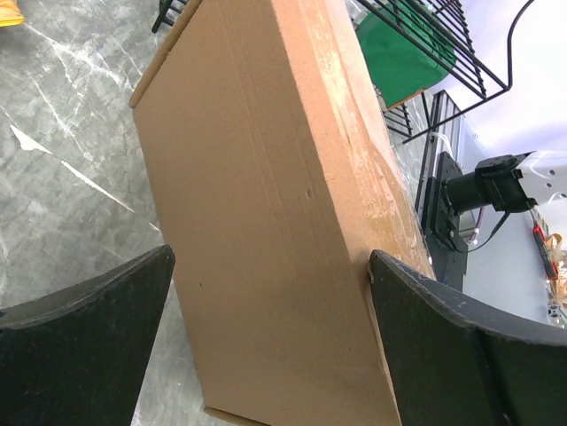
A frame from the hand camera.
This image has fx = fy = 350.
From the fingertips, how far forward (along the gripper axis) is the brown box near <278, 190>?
about 1.5in

